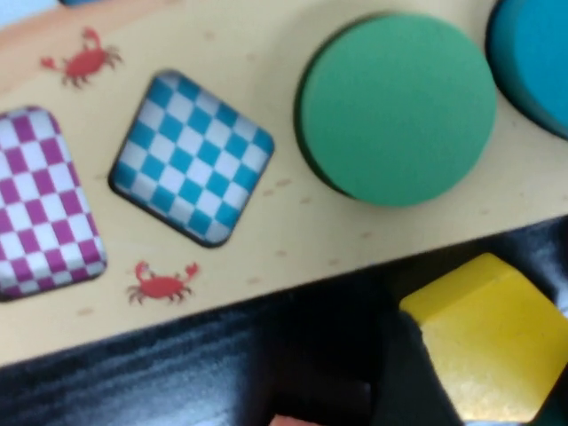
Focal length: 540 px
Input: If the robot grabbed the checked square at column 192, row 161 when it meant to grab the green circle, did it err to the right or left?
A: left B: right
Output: A
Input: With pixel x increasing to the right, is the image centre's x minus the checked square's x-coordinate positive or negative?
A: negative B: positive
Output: B
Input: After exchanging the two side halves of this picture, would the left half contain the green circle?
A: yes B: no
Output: A
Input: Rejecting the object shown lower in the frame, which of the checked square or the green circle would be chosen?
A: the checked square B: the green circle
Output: B
